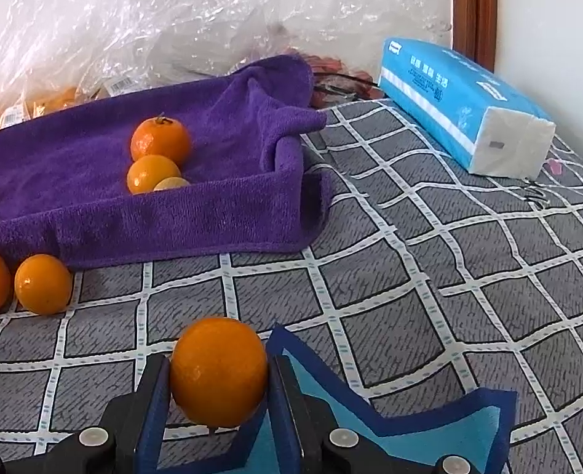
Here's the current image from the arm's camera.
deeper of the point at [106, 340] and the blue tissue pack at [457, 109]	blue tissue pack at [457, 109]
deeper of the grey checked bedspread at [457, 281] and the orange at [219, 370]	grey checked bedspread
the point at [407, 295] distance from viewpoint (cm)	16.0
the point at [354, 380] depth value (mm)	138
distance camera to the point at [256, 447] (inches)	4.6
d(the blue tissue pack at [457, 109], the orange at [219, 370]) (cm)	24.0
